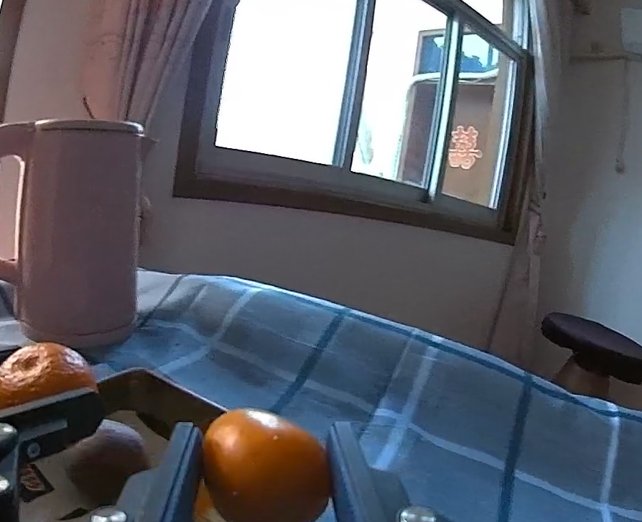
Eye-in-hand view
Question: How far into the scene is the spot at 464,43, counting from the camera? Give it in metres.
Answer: 1.891

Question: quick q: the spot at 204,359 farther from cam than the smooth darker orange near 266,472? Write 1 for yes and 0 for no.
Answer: 1

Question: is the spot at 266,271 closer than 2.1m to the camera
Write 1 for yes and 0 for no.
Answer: 1

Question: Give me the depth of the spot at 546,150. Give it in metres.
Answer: 2.124

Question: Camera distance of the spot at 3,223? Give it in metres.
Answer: 0.877

